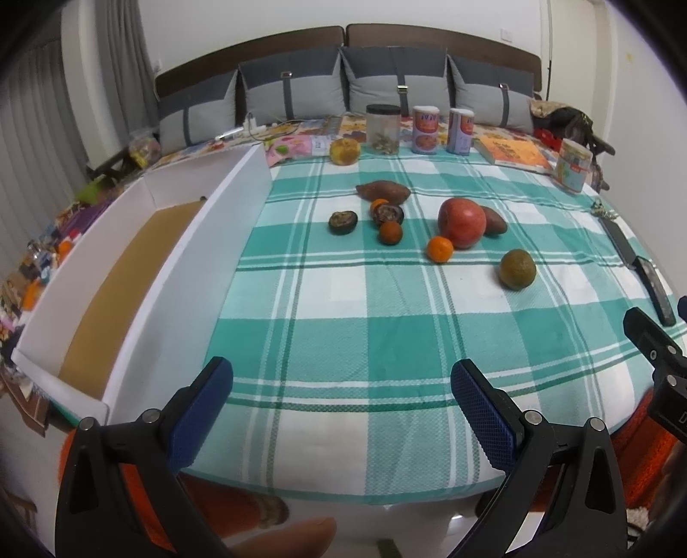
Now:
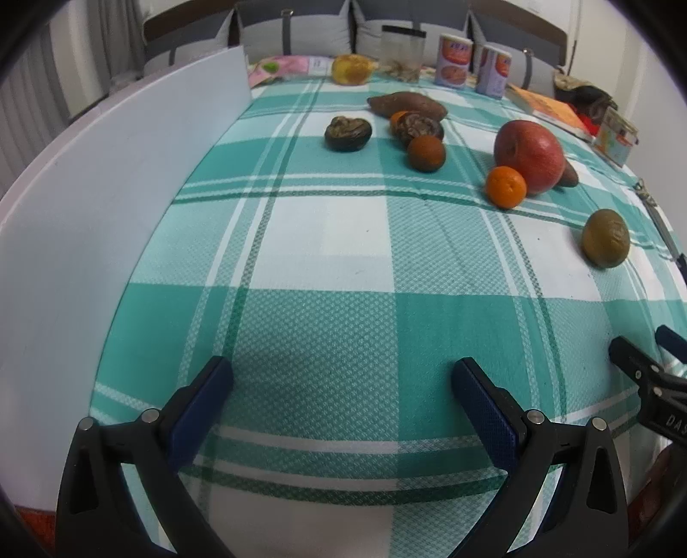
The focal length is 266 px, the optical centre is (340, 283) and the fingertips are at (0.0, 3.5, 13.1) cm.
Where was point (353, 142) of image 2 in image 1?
[346, 228]
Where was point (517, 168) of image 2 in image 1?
[447, 235]
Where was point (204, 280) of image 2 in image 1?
[269, 316]
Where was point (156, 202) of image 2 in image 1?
[227, 271]
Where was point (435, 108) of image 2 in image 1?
[400, 192]
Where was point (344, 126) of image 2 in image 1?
[340, 218]
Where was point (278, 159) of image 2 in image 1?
[301, 241]
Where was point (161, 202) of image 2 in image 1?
[229, 270]
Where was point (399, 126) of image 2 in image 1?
[374, 215]
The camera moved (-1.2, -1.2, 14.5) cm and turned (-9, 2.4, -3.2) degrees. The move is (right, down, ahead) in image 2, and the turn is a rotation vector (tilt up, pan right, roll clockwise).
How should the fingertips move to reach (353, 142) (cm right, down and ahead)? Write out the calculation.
In image 1: (346, 228)
Lens distortion: too large to triangulate
Estimated depth ≈ 20.2 cm
Right of the camera ≈ 1.2 cm
Down from the camera ≈ -12.0 cm
Offset = (right, down, depth) − fingertips = (1.2, -12.0, 20.2) − (0.0, 3.5, 13.1) = (1.2, -15.5, 7.1) cm
Between the fingers? no
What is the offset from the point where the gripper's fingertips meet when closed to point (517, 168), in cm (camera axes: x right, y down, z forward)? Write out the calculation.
In image 1: (447, 235)
Lens distortion: too large to triangulate
Estimated depth ≈ 16.4 cm
Right of the camera ≈ 14.3 cm
Down from the camera ≈ -9.3 cm
Offset = (right, down, depth) − fingertips = (14.3, -9.3, 16.4) − (0.0, 3.5, 13.1) = (14.3, -12.8, 3.3) cm
Between the fingers? no
